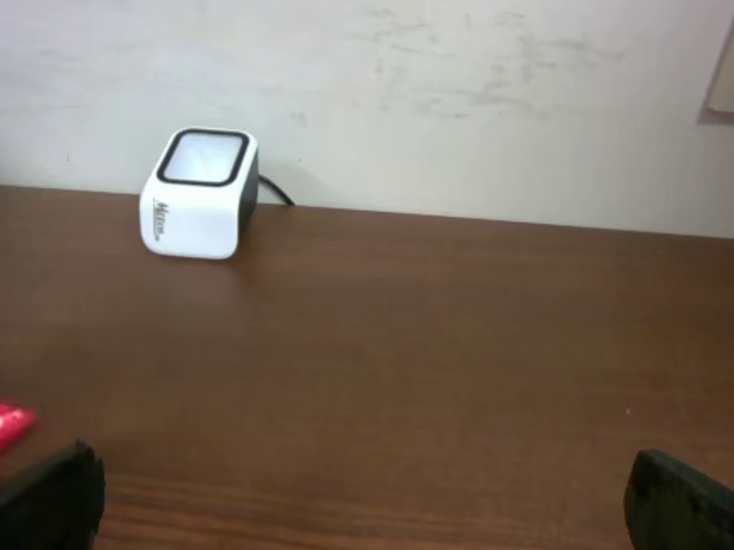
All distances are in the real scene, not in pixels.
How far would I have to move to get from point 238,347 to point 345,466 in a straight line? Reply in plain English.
That's roughly 5.2 inches.
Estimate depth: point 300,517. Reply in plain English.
Depth: 10.9 inches.
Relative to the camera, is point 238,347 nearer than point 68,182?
Yes
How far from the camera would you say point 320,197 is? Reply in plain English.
25.3 inches or so.
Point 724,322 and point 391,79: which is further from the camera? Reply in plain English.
Point 391,79 is farther.
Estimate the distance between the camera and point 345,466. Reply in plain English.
The camera is 12.1 inches from point 345,466.
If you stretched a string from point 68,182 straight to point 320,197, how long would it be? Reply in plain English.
Straight line: 11.8 inches.
